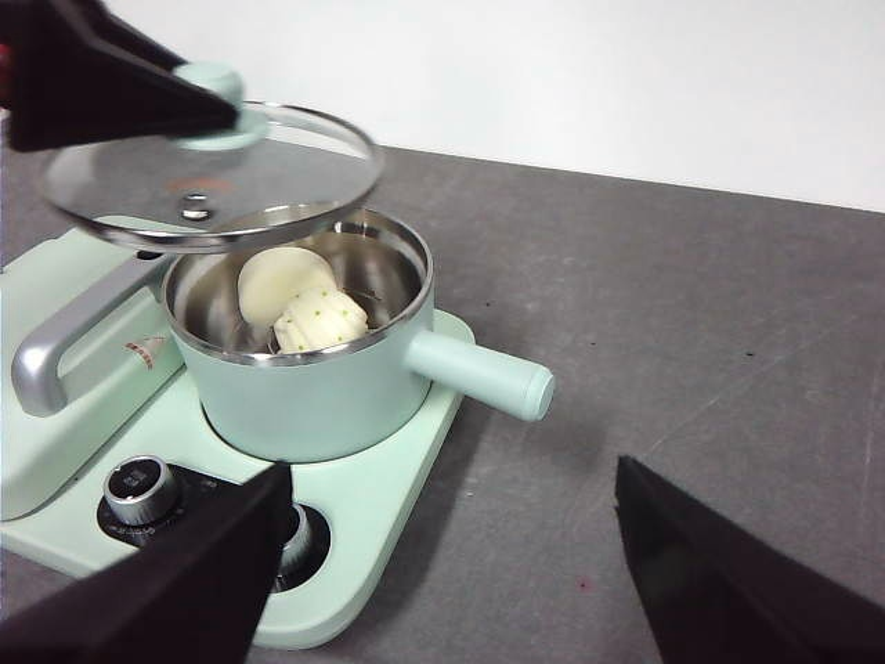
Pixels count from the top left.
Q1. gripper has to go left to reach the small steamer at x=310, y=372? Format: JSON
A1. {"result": true}

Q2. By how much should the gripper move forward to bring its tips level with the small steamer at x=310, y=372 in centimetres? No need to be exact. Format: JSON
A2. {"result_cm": 19}

